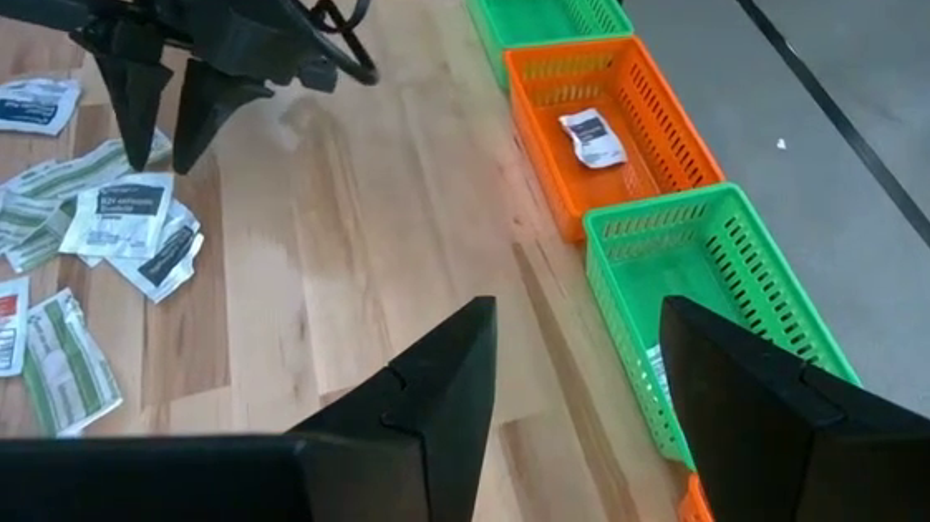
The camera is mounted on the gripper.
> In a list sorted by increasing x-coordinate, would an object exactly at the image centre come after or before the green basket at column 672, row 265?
before
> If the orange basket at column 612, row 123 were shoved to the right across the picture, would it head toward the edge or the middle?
the edge
